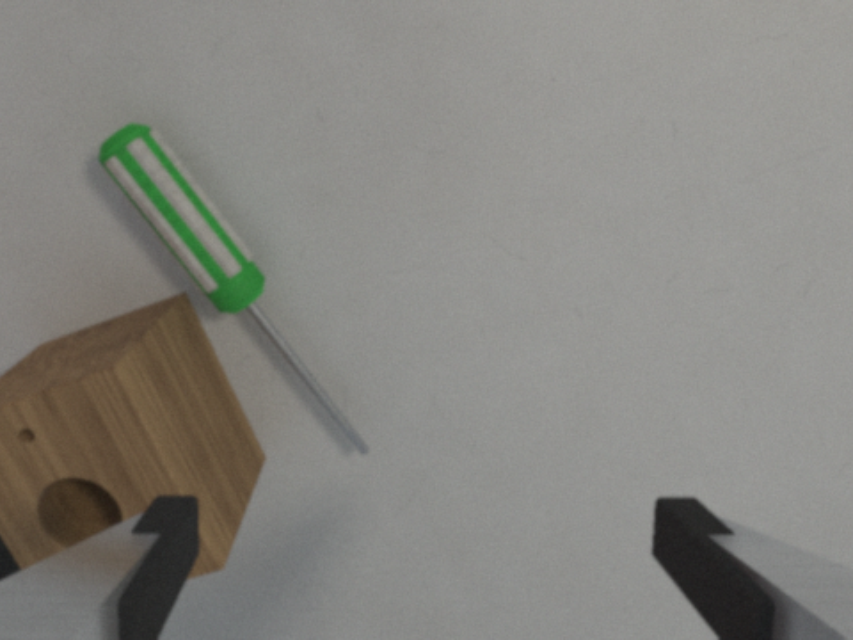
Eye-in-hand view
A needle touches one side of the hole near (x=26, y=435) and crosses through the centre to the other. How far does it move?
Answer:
4 mm
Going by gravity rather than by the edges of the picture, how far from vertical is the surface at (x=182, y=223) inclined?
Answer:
82°
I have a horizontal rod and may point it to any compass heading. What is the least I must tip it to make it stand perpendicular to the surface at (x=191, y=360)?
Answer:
0°
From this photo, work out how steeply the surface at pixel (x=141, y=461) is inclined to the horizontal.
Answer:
0°
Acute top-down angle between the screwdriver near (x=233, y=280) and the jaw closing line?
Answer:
54°
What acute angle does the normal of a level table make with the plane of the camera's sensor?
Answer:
70°
